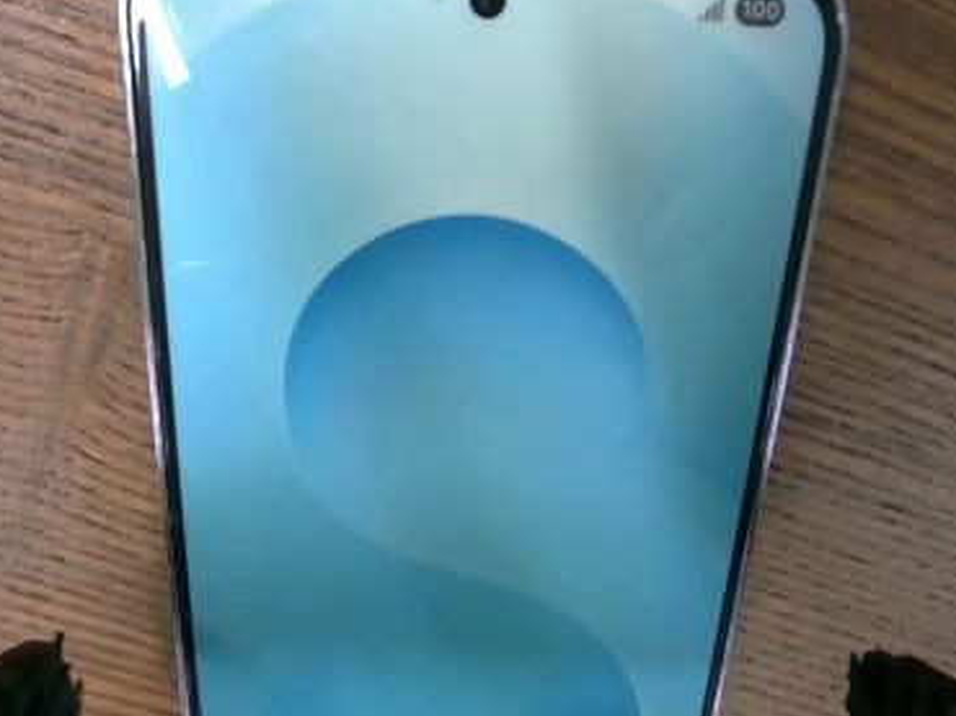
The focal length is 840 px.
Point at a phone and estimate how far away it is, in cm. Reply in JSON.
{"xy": [481, 135], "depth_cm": 8.6}
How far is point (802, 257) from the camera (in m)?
0.097
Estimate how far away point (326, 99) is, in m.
0.085
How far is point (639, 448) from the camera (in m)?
0.100
